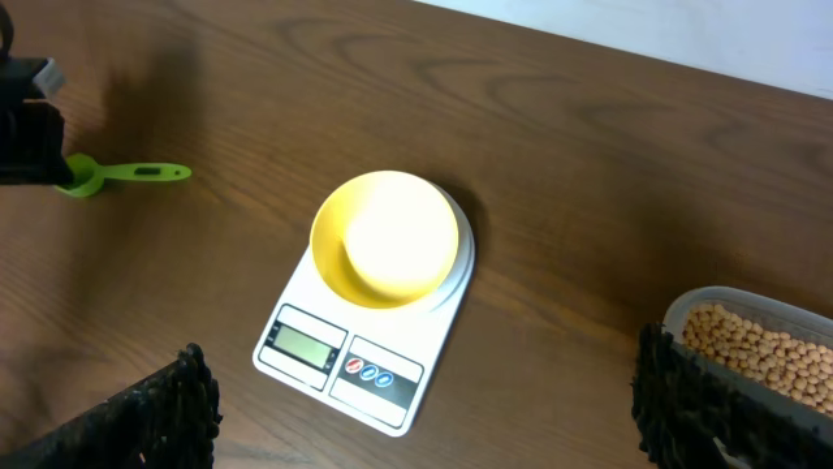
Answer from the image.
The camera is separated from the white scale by 36.4 cm.
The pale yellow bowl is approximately 11.7 cm in width.
